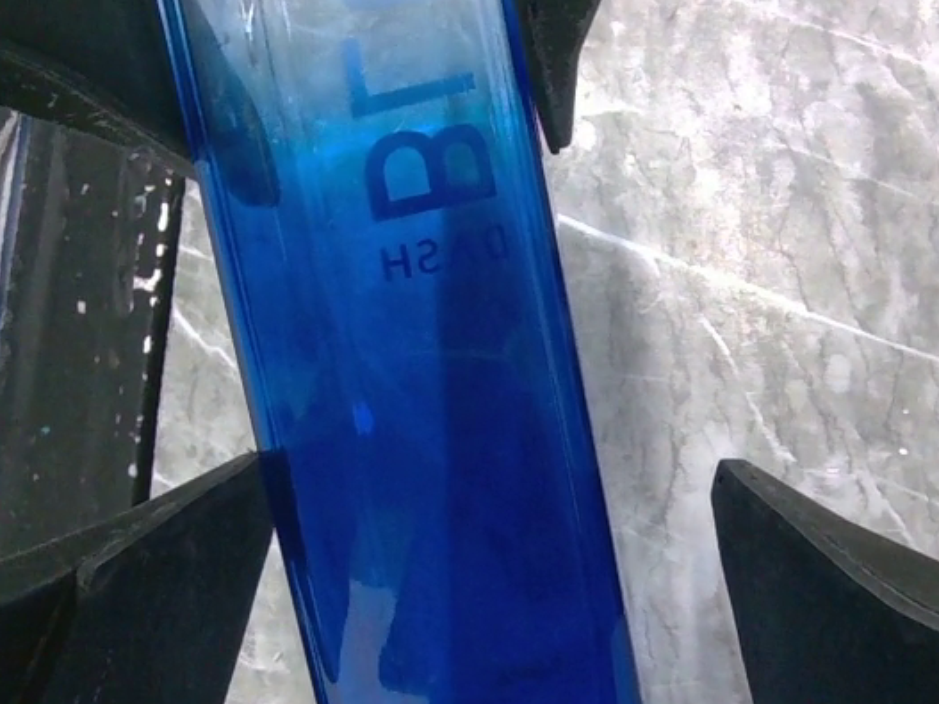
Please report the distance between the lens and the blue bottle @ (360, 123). 4.8 inches, roughly.
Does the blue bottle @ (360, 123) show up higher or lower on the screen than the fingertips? The blue bottle @ (360, 123) is higher in the image.
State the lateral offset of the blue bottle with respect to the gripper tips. Just about 0.8 inches left.
